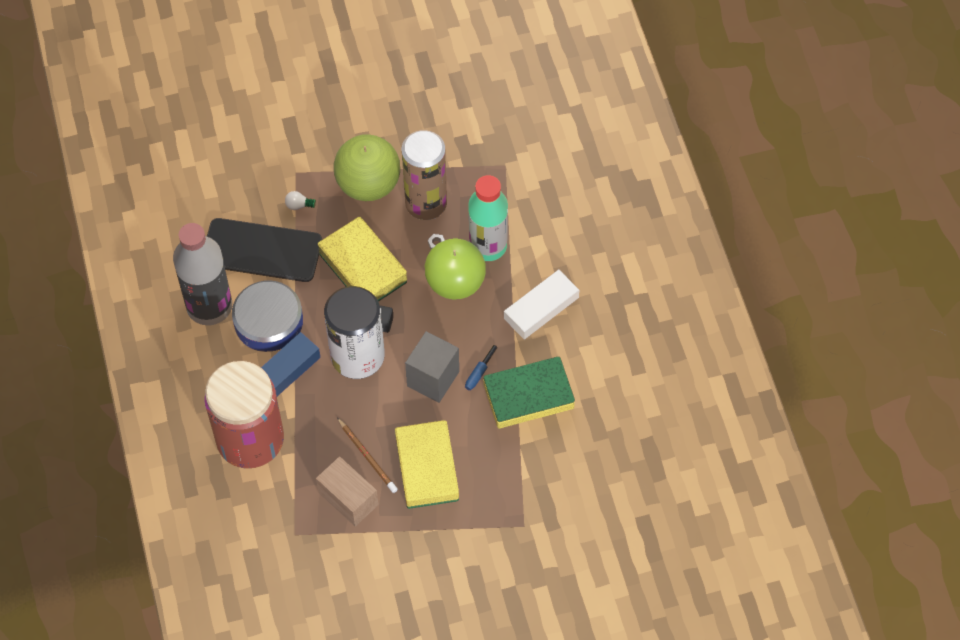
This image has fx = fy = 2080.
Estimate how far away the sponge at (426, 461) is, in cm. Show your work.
True size ≈ 9.9 cm
Edges: (420, 424), (433, 504)
Size in the image = √((433 − 420)² + (504 − 424)²) = 81 px
Distance from the camera = focal length × true size / size in the image = 2080 × 9.9 / 81 = 254.2 cm
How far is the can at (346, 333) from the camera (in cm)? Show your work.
True size ≈ 6.5 cm
Edges: (327, 336), (381, 328)
Size in the image = √((381 − 327)² + (336 − 328)²) = 55 px
Distance from the camera = focal length × true size / size in the image = 2080 × 6.5 / 55 = 245.8 cm
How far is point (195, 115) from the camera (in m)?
2.703
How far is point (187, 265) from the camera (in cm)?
244.3
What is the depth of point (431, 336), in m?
2.478
